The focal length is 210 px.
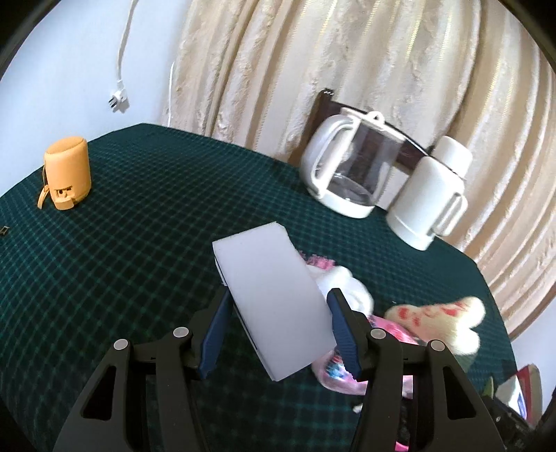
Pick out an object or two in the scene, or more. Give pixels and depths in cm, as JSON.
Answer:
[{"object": "white foam block", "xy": [275, 306], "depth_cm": 10.4}]

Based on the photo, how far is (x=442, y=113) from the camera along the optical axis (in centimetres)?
42.7

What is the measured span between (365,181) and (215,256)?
0.33m

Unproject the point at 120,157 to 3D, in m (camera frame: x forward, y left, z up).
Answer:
(0.304, 0.297, 0.146)

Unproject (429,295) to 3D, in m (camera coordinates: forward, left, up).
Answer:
(0.283, -0.252, -0.100)

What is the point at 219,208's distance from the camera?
0.28 m

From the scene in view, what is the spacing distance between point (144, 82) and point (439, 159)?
0.78m

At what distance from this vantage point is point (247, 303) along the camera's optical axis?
0.338 feet

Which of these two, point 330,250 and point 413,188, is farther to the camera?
point 413,188

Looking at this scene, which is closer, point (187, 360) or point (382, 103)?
point (187, 360)

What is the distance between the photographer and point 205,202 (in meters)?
0.28

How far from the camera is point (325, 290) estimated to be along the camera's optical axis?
16.9 centimetres

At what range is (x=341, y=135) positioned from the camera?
0.31 m

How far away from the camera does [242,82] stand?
463mm

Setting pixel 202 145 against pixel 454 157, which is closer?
pixel 454 157

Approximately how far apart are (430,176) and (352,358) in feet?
1.34

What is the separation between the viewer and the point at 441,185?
316 millimetres

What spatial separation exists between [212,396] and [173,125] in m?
0.73
